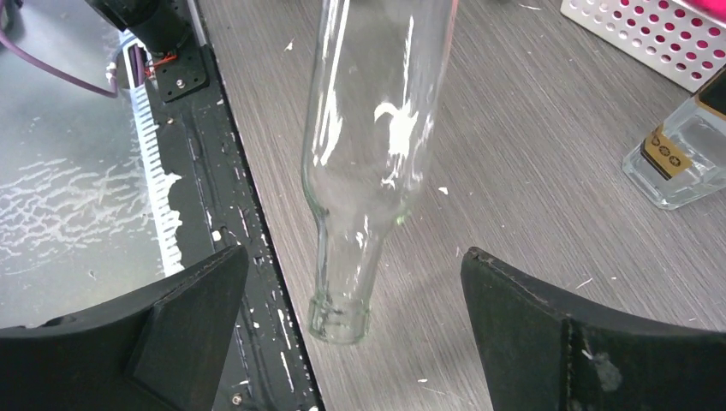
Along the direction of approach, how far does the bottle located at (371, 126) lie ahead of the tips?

That'd be 93 mm.

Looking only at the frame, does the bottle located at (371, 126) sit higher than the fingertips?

Yes.

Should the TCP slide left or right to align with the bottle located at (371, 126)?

That's right.

